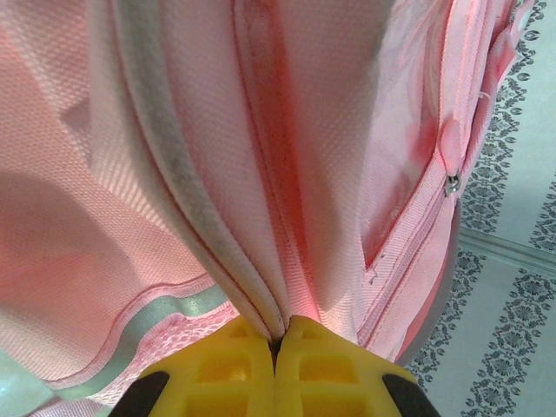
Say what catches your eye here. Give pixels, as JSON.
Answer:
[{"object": "pale trim band", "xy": [166, 317]}]

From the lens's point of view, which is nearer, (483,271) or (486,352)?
(486,352)

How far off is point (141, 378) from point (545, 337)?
2.710ft

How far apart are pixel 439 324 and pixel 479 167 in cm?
34.1

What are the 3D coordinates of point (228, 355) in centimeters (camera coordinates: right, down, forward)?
(-0.9, 3.0, 7.2)

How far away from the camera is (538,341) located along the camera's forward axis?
0.646 metres

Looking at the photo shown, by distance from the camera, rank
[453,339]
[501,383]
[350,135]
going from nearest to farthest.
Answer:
[350,135]
[501,383]
[453,339]

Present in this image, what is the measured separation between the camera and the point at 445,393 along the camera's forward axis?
2.149 feet

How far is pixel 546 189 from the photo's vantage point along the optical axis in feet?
1.902

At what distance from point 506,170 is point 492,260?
0.256m

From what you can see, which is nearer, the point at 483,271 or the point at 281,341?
the point at 281,341

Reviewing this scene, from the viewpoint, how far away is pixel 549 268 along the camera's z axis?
27.30 inches

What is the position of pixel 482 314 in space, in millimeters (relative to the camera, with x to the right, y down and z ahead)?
(440, 215, 708)

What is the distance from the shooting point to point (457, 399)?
643mm

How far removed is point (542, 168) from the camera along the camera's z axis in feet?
1.813

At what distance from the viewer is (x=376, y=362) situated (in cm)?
6.8

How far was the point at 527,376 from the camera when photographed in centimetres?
62.3
